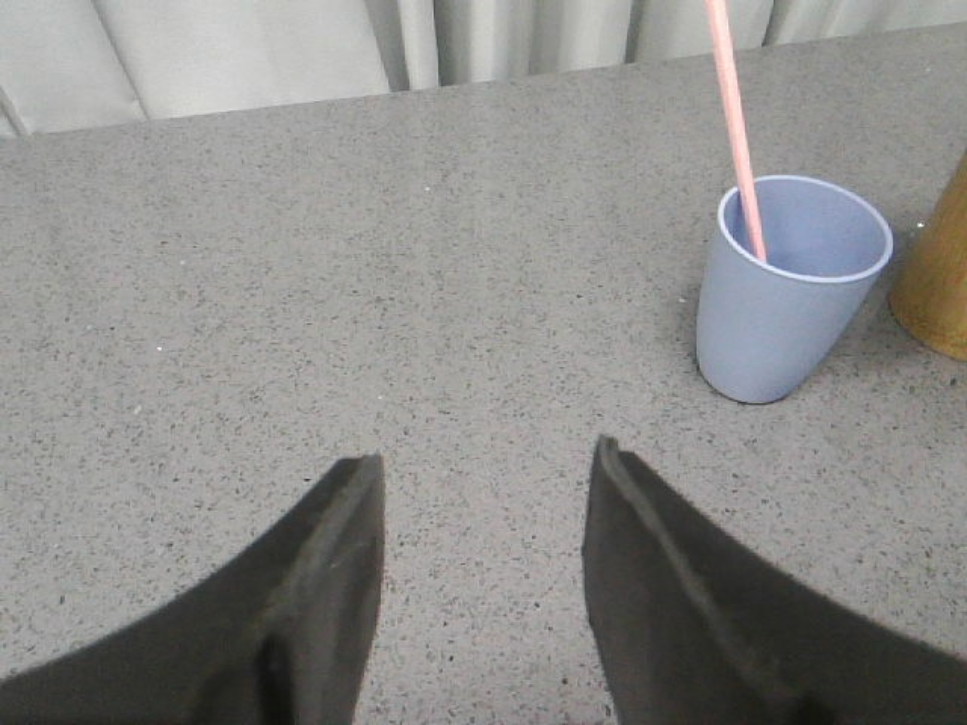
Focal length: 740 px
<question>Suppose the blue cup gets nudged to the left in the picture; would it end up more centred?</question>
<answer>yes</answer>
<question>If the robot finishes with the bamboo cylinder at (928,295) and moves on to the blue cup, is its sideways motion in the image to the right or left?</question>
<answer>left</answer>
